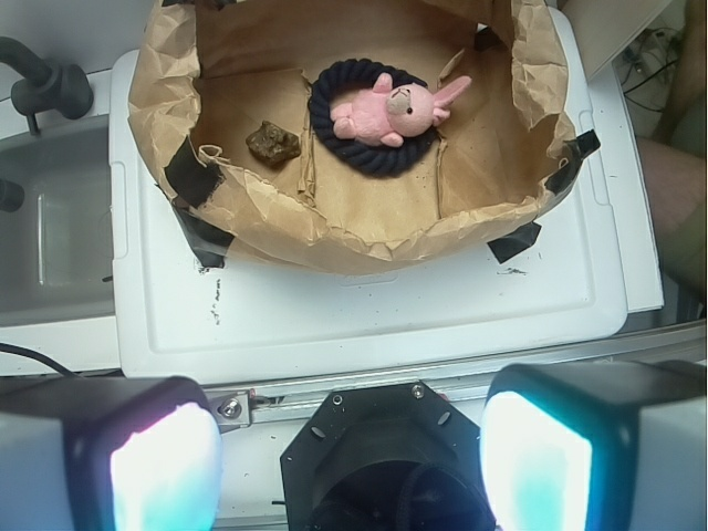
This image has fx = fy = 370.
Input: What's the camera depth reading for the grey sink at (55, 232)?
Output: Approximately 36.8 centimeters.
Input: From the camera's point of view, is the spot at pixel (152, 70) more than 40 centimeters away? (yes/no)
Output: No.
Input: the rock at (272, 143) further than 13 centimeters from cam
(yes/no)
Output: Yes.
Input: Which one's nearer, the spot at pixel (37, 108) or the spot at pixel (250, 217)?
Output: The spot at pixel (250, 217).
